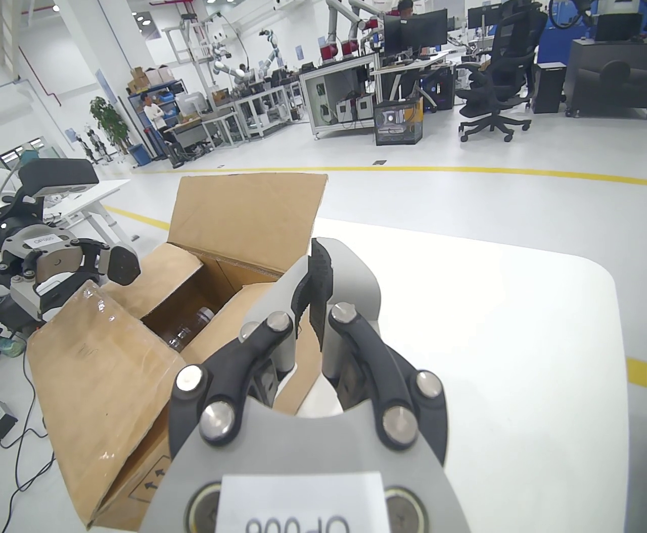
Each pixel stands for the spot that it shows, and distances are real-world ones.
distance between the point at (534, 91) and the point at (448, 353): 309.5 cm
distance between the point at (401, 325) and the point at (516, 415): 16.2 cm
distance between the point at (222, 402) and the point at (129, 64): 599.9 cm
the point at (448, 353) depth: 30.4 cm
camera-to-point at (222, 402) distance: 5.8 cm
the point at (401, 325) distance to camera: 35.2 cm
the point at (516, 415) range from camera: 23.3 cm
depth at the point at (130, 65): 391.2 cm
